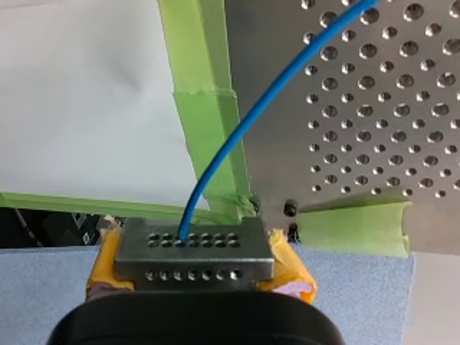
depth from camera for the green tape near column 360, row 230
32.3 centimetres.
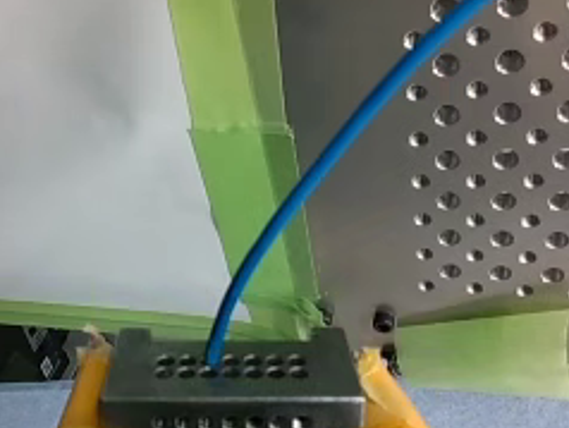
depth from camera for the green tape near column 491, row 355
32.6 centimetres.
